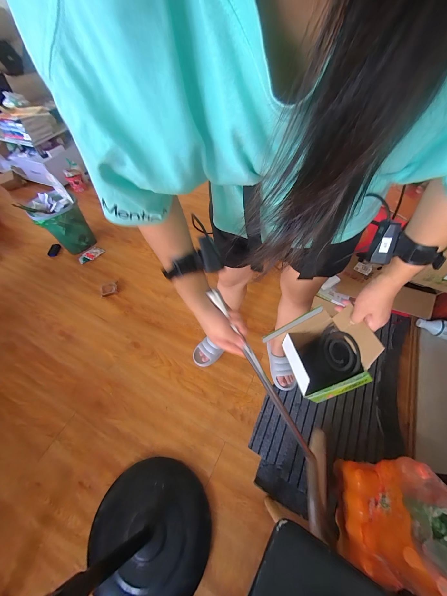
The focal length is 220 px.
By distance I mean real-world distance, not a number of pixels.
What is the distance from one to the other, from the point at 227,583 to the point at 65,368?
3.418 feet

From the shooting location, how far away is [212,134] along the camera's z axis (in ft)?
0.74

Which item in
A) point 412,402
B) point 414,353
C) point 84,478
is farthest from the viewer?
point 414,353

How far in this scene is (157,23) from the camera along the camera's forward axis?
0.459 ft

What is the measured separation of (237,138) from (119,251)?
5.136ft

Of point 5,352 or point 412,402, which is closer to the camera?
point 412,402

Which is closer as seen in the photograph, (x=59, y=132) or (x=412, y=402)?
(x=412, y=402)

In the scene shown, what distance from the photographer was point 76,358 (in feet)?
3.77

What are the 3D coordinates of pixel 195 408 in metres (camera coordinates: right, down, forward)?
(-0.118, 0.468, 0.948)

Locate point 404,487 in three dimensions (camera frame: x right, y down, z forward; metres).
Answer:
(0.452, 0.472, 0.560)

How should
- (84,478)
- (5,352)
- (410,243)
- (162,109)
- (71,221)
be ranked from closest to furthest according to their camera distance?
(162,109)
(410,243)
(84,478)
(5,352)
(71,221)

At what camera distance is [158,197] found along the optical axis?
32.0 centimetres

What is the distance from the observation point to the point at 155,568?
0.67 m

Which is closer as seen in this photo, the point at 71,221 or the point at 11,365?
the point at 11,365

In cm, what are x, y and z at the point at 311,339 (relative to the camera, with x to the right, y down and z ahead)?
(22.5, 10.5, 57.3)

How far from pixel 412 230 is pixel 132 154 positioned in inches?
16.07

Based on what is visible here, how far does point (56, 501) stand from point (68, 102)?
1.20 meters

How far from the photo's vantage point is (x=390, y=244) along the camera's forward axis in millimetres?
367

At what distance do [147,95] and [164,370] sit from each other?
1.05m

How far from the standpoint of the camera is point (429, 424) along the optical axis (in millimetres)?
889

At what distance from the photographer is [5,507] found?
819 millimetres

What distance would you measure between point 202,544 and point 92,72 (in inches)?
43.08

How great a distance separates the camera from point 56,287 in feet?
4.66
